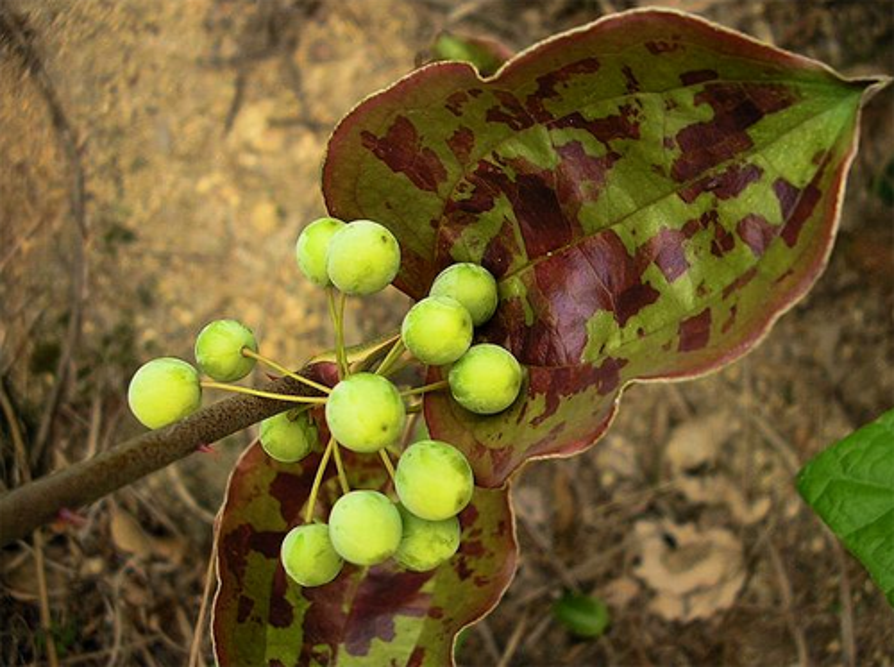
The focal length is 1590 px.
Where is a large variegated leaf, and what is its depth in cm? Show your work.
Location: (356, 592)
Opposite edges: (220, 571), (503, 589)
Apparent span = √((503 − 220)² + (589 − 571)²) = 284 px
Real span ≈ 3.7 cm
Depth = focal length × real span / apparent span = 1590 × 3.7 / 284 = 20.7 cm
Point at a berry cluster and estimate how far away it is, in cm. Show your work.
Location: (362, 405)
Opposite edges: (326, 219), (387, 558)
Apparent span = √((387 − 326)² + (558 − 219)²) = 344 px
Real span ≈ 3.8 cm
Depth = focal length × real span / apparent span = 1590 × 3.8 / 344 = 17.6 cm
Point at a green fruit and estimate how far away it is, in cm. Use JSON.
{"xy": [365, 413], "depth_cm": 16.5}
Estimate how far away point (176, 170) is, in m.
0.278
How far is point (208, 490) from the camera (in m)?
0.269
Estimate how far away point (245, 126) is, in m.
0.282
